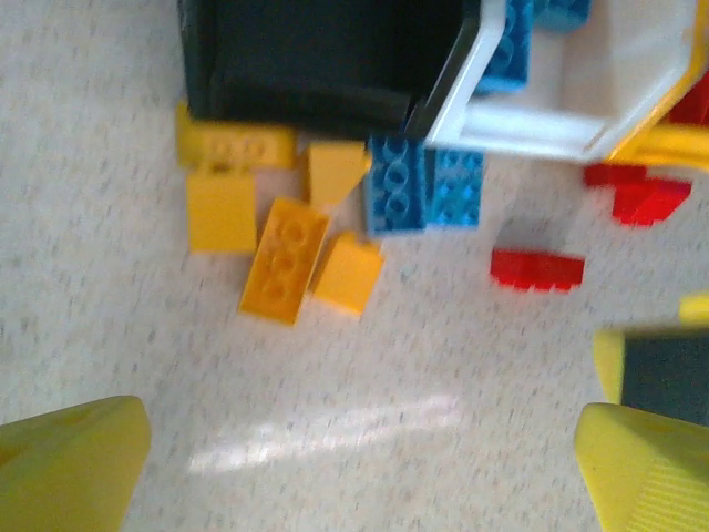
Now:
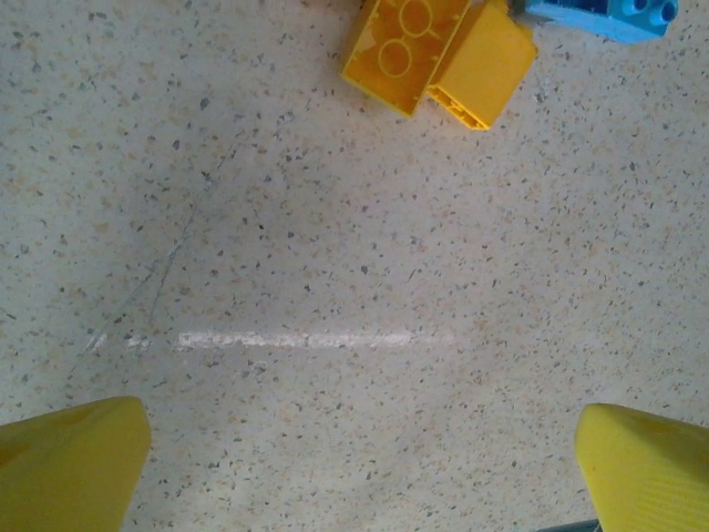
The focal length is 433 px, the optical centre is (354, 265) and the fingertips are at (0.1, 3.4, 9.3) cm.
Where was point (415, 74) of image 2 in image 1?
[293, 295]
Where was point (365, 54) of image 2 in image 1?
[253, 293]
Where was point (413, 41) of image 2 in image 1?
[287, 275]
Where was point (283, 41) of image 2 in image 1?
[201, 287]
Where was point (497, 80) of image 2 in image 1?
[359, 281]
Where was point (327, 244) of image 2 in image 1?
[257, 414]
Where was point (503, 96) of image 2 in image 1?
[366, 290]
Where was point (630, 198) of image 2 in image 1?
[503, 329]
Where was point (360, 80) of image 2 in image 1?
[253, 308]
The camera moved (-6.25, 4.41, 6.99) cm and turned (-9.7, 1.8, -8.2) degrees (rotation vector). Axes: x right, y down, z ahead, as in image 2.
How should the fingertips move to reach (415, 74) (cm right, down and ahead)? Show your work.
In image 1: (293, 295)
Lens distortion: small
With the camera's turn undone = (293, 295) rotated by (9.7, -1.8, 8.2) degrees = (280, 212)
Disparity in y = 212 - 74 = 138 px
Pixels from centre = 212 - 265 = -53 px
Depth = (focal length * move down - pixels from centre * move ahead) / disparity = (433 * 4.41 - (-53) * 6.99) / 138 = (1909.53 - (-370.47)) / 138 = 2280 / 138 = 16.5 cm
Right of the camera = (x - centre x) * depth / focal length = (415 - 354) * 16.5 / 433 = 2.3 cm
Down from the camera = (y - centre y) * depth / focal length = (74 - 265) * 16.5 / 433 = -7.3 cm
Offset = (right, down, depth) - fingertips = (2.3, -7.3, 16.5) - (0.1, 3.4, 9.3) = (2.2, -10.7, 7.2) cm
If I closed now, would that point be between the fingertips? no
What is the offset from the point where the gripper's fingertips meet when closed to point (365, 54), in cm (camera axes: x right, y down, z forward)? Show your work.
In image 1: (253, 293)
Lens distortion: small
With the camera's turn undone = (253, 293) rotated by (9.7, -1.8, 8.2) degrees = (240, 204)
Disparity in y = 204 - 54 = 150 px
Pixels from centre = 204 - 265 = -61 px
Depth = (focal length * move down - pixels from centre * move ahead) / disparity = (433 * 4.41 - (-61) * 6.99) / 150 = (1909.53 - (-426.39)) / 150 = 2335.92 / 150 = 15.6 cm
Right of the camera = (x - centre x) * depth / focal length = (365 - 354) * 15.6 / 433 = 0.4 cm
Down from the camera = (y - centre y) * depth / focal length = (54 - 265) * 15.6 / 433 = -7.6 cm
Offset = (right, down, depth) - fingertips = (0.4, -7.6, 15.6) - (0.1, 3.4, 9.3) = (0.3, -11.0, 6.3) cm
If I closed now, would that point be between the fingertips? no
